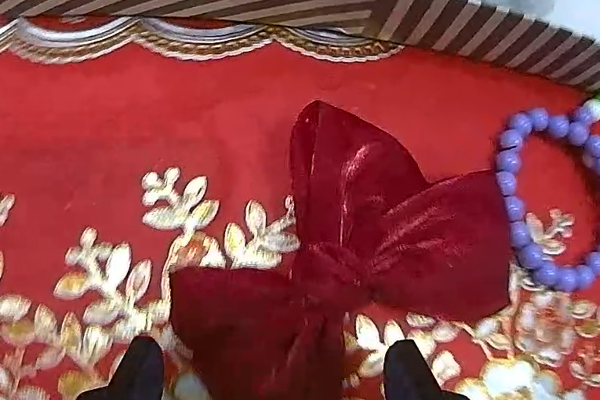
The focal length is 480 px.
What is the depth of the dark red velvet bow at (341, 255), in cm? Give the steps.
True span ≈ 9.0 cm
Opposite edges: (195, 368), (438, 181)
Span in the image = √((438 − 195)² + (368 − 181)²) = 307 px
Distance = focal length × true span / span in the image = 480 × 9.0 / 307 = 14.1 cm
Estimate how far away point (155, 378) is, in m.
0.11
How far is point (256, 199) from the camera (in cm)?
15.4
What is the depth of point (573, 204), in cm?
16.5
